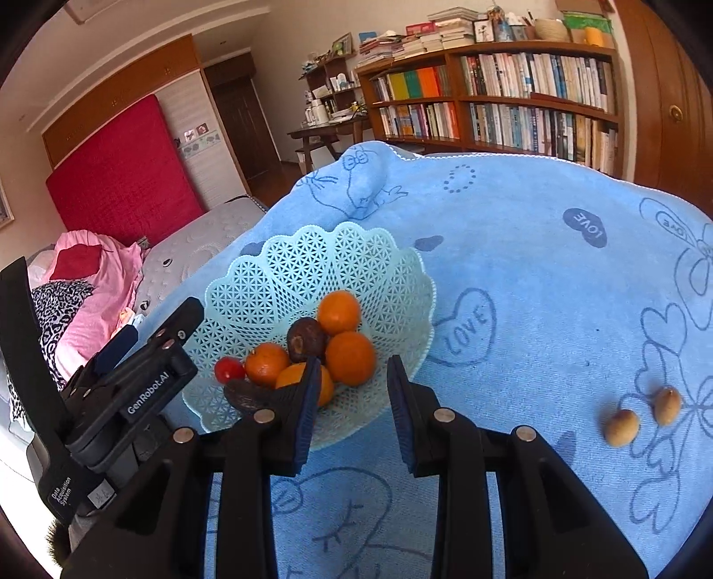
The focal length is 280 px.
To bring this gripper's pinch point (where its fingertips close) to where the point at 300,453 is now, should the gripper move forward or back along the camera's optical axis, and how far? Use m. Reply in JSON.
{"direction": "back", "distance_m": 0.060}

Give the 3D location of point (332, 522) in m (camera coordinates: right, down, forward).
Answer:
(-0.014, 0.144, 0.128)

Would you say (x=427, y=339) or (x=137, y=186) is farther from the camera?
(x=137, y=186)

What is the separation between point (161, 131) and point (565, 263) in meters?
3.491

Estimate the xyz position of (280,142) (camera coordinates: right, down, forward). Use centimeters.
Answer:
(-137.4, -280.7, 443.7)

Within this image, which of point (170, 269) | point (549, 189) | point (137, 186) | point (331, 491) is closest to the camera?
point (331, 491)

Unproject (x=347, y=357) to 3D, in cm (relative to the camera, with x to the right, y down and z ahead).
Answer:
(-0.4, 4.4, 18.6)

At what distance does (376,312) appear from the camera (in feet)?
0.793

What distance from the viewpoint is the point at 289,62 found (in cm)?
253.4

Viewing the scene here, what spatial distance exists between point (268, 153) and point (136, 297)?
455.8 cm

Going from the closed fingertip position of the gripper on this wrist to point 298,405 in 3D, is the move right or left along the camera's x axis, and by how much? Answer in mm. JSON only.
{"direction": "left", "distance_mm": 20}

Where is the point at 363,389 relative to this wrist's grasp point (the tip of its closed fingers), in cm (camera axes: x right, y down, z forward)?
(0.6, 3.1, 5.6)

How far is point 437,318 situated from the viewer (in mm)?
220

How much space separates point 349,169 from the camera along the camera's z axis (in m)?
0.357

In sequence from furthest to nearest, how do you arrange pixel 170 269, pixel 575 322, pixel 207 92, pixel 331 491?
pixel 207 92, pixel 170 269, pixel 575 322, pixel 331 491

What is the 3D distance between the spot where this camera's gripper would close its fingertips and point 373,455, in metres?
0.077

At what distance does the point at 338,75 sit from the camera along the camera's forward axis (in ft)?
5.884

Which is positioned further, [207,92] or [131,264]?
[207,92]

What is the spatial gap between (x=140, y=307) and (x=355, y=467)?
154.3 centimetres

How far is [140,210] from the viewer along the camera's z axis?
2293 millimetres

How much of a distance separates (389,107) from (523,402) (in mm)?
1923

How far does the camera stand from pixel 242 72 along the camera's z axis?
11.349 ft

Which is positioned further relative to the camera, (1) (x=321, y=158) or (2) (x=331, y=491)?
(1) (x=321, y=158)

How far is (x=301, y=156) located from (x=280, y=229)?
10.122 ft

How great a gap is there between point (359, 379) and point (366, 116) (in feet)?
6.652

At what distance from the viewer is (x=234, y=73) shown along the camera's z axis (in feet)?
11.129

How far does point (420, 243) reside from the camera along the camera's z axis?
298 millimetres
